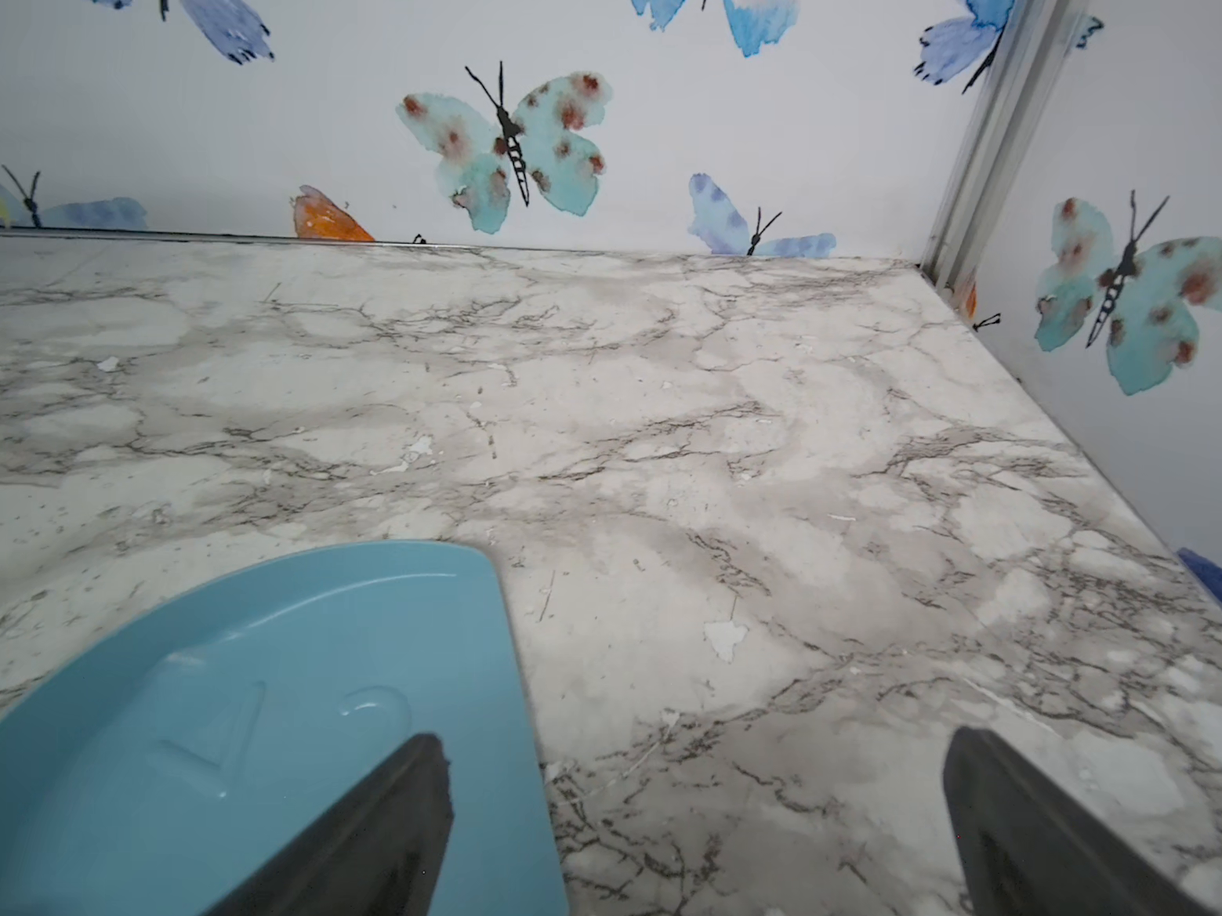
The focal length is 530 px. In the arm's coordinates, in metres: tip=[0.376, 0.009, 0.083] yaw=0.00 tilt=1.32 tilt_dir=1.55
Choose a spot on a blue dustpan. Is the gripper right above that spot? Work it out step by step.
Blue dustpan: pixel (174, 755)
Spot straight below the gripper: (665, 887)
Error right in the image: about -0.145 m
Error up in the image: about 0.025 m
Image right, in the arm's axes = (cos(yaw), sin(yaw)) = (cos(0.00), sin(0.00)) = (1.000, 0.000)
Image up, in the arm's axes = (-sin(yaw), cos(yaw)) = (0.000, 1.000)
Move = error right * image right + error up * image up = -0.145 * (1.000, 0.000) + 0.025 * (0.000, 1.000) = (-0.145, 0.025) m
New position = tip + move = (0.376, 0.009) + (-0.145, 0.025) = (0.231, 0.034) m
Length of the move = sqrt((-0.145)^2 + 0.025^2) = 0.147 m
Lined up (within 0.02 m)? 0.147 >= 0.02, so no
